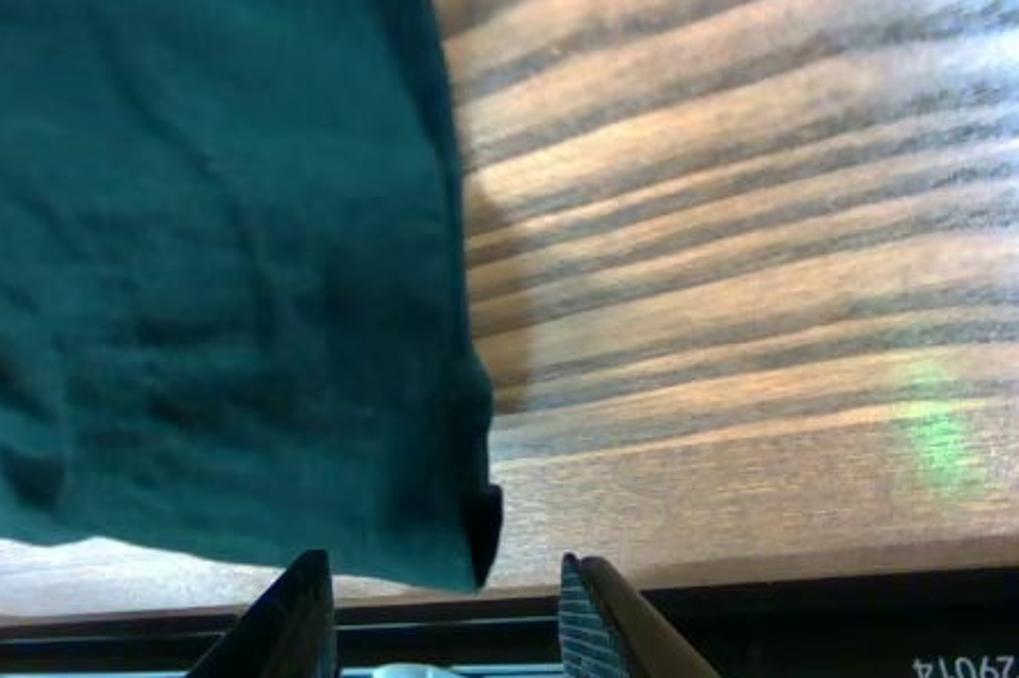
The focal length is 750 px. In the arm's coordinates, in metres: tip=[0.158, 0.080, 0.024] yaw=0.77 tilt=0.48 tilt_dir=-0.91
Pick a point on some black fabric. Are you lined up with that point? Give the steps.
Black fabric: pixel (101, 282)
Spot straight below the gripper: (479, 350)
Error right in the picture ≈ -0.059 m
Error up in the picture ≈ 0.010 m
Picture right, in the arm's axes = (cos(yaw), sin(yaw)) = (cos(0.77), sin(0.77)) = (0.718, 0.696)
Picture up, in the arm's axes = (-sin(yaw), cos(yaw)) = (-0.696, 0.718)
Move = error right × picture right + error up × picture up = -0.059 × (0.718, 0.696) + 0.010 × (-0.696, 0.718) = (-0.049, -0.034) m
Target = tip + move = (0.158, 0.080) + (-0.049, -0.034) = (0.109, 0.046) m
Length of the move = √((-0.049)² + (-0.034)²) = 0.060 m
Lined up (within 0.02 m)? 0.060 ≥ 0.02, so no
